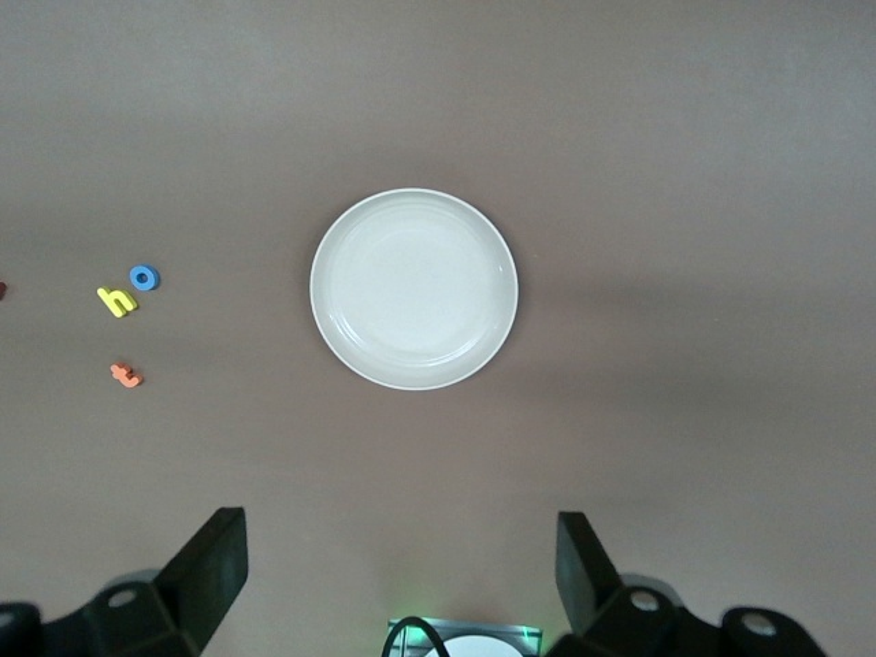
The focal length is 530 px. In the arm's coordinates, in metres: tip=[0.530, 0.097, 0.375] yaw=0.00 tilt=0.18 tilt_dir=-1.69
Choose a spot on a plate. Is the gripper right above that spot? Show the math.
Plate: pixel (412, 274)
Going straight down, the gripper lands at: (434, 279)
Offset right in the picture: about -0.021 m
Offset up in the picture: about 0.006 m
Picture right, in the arm's axes = (cos(yaw), sin(yaw)) = (cos(0.00), sin(0.00)) = (1.000, 0.000)
Picture up, in the arm's axes = (-sin(yaw), cos(yaw)) = (0.000, 1.000)
Move = offset right * picture right + offset up * picture up = -0.021 * (1.000, 0.000) + 0.006 * (0.000, 1.000) = (-0.021, 0.006) m
Goal = tip + move = (0.530, 0.097) + (-0.021, 0.006) = (0.509, 0.103) m
Length of the move = sqrt((-0.021)^2 + 0.006^2) = 0.022 m
Lined up (within 0.02 m)? 0.022 >= 0.02, so no
